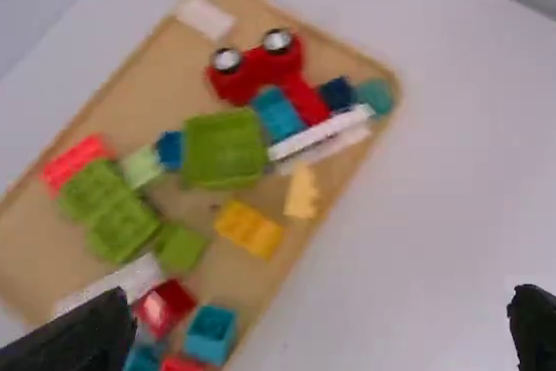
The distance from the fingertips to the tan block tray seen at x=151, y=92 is three hundred seventy-nine millimetres.
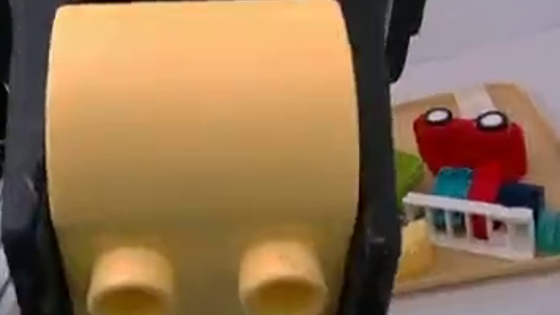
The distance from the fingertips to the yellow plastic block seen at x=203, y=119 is forty-four millimetres.
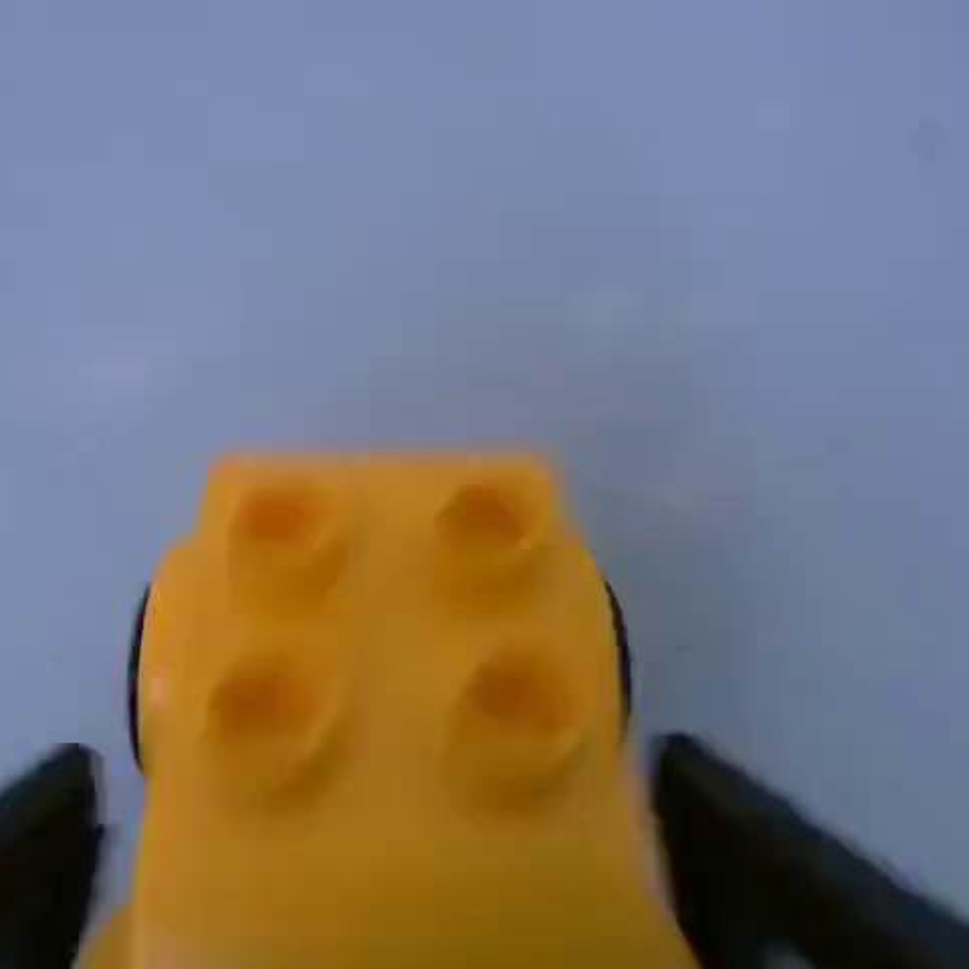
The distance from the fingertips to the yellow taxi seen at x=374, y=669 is twenty-nine millimetres.
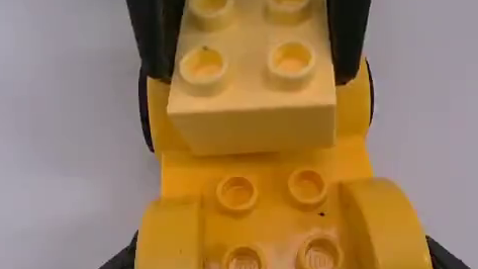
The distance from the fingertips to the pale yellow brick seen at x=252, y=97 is forty-two millimetres.
